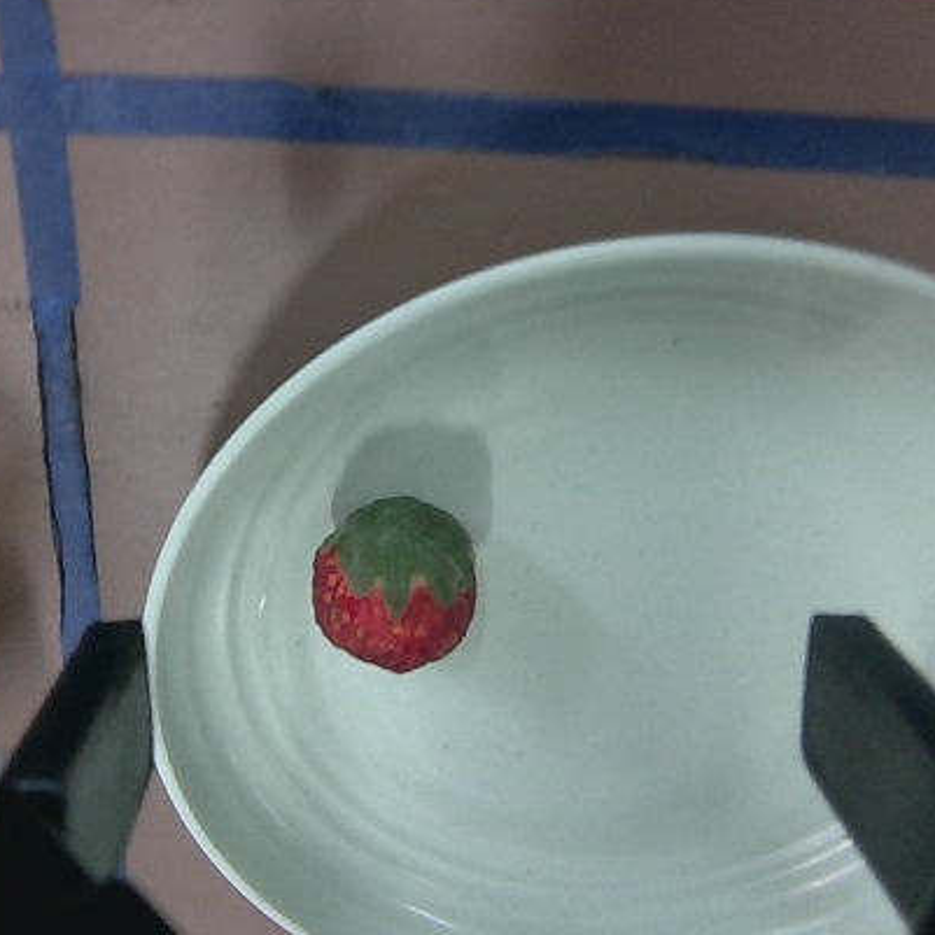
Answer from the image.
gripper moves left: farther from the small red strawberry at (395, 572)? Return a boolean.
False
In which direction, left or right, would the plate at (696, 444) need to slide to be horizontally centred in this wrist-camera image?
left
